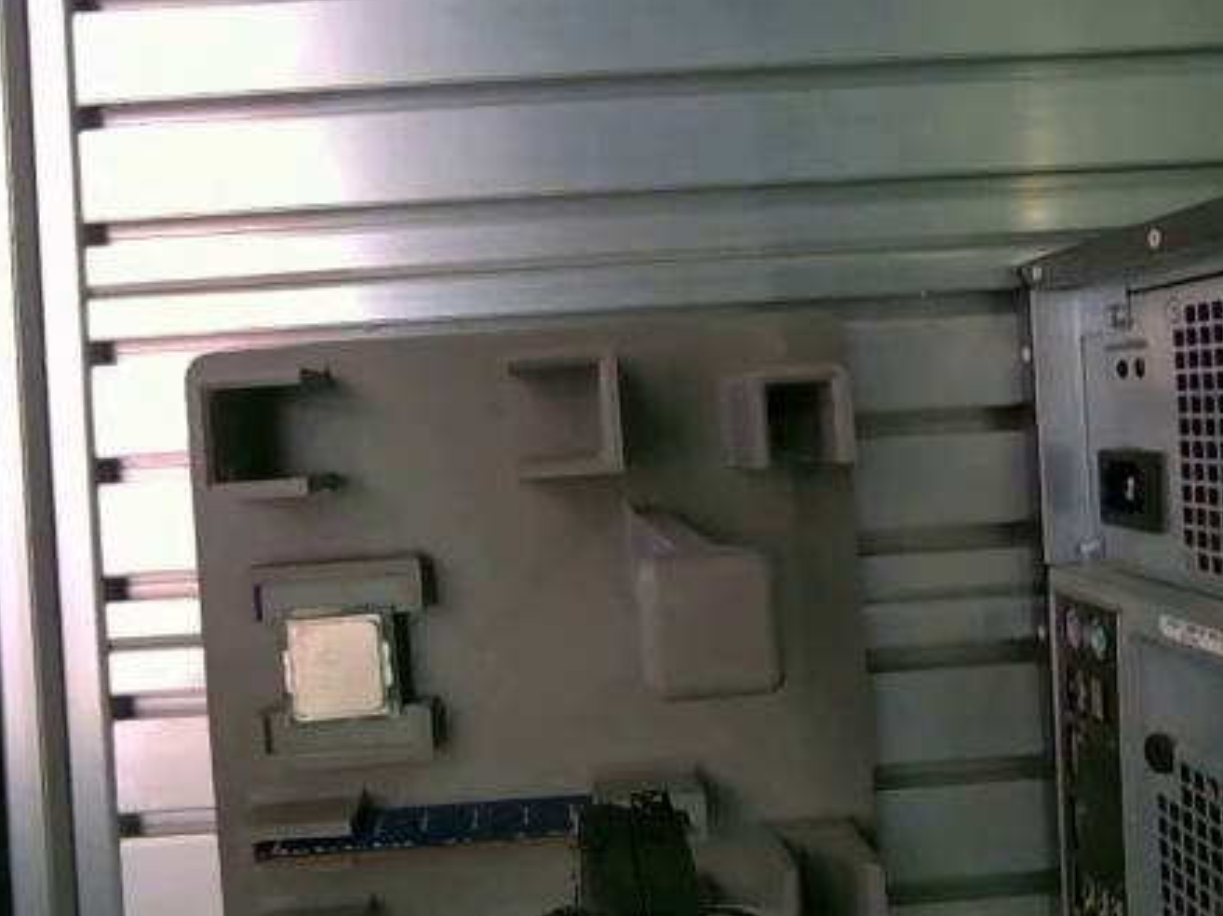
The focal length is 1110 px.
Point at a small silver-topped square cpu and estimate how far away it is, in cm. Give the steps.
Position in the image: (336, 652)
Edges: (339, 612), (339, 719)
Apparent span = 719 - 612 = 107 px
Actual span ≈ 3.4 cm
Depth = focal length * actual span / apparent span = 1110 * 3.4 / 107 = 35.3 cm
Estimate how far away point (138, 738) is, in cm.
37.2
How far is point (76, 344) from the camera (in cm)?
37.2
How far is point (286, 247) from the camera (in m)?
0.374
